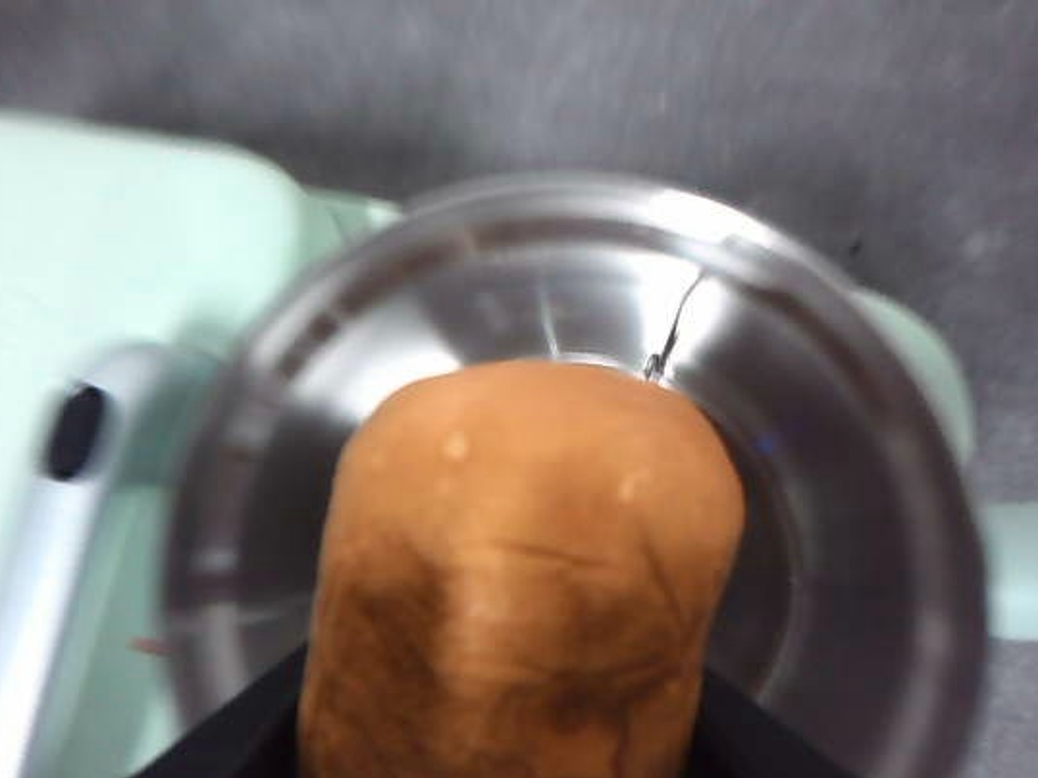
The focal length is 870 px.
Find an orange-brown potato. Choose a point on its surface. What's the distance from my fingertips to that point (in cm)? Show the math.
Where the fingertips would meet: pixel (486, 667), depth: about 12.3 cm
Orange-brown potato: pixel (534, 520), depth: about 8.6 cm
Ahead = object depth - fingertip depth = 8.6 - 12.3 = -3.7 cm
Right of the fingertips: about 0.4 cm
Down from the fingertips: about -2.4 cm
Straight-line distance = sqrt(ahead^2 + right^2 + down^2) = sqrt((-3.7)^2 + 0.4^2 + (-2.4)^2) = 4.4 cm
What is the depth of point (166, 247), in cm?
23.7
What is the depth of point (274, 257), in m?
0.231
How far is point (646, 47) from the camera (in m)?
0.316
